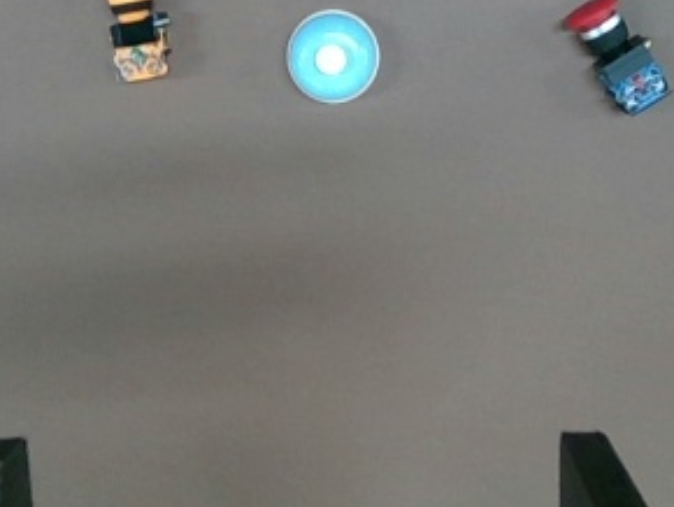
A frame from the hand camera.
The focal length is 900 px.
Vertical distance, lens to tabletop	63.0 centimetres
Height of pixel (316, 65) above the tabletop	3.5 centimetres
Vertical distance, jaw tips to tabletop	47.7 centimetres
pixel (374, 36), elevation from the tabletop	1.9 centimetres
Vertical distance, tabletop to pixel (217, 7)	0.0 centimetres
